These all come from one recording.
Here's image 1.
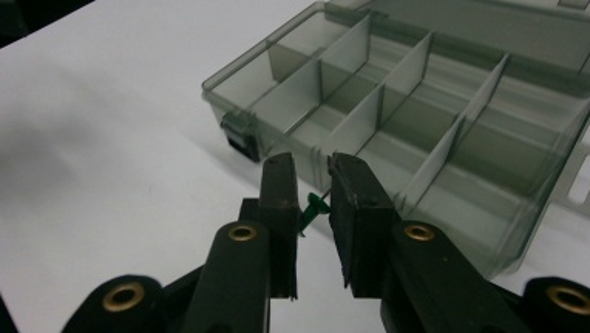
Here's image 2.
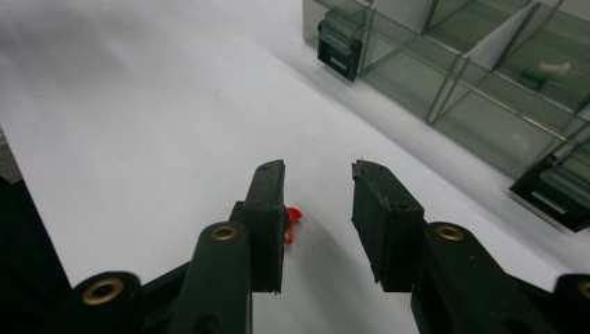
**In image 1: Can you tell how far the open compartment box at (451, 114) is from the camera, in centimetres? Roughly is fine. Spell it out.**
Eighteen centimetres.

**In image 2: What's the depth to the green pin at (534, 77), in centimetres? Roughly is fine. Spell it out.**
Sixteen centimetres.

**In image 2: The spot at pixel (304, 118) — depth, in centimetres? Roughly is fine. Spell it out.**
Sixteen centimetres.

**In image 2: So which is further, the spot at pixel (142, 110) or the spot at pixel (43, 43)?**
The spot at pixel (43, 43).

